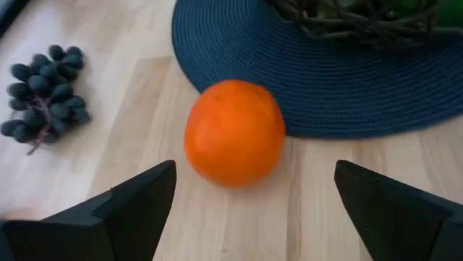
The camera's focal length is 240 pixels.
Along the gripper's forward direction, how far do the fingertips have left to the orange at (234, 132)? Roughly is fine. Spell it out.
five centimetres
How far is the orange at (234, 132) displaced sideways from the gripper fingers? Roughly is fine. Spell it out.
one centimetre to the left
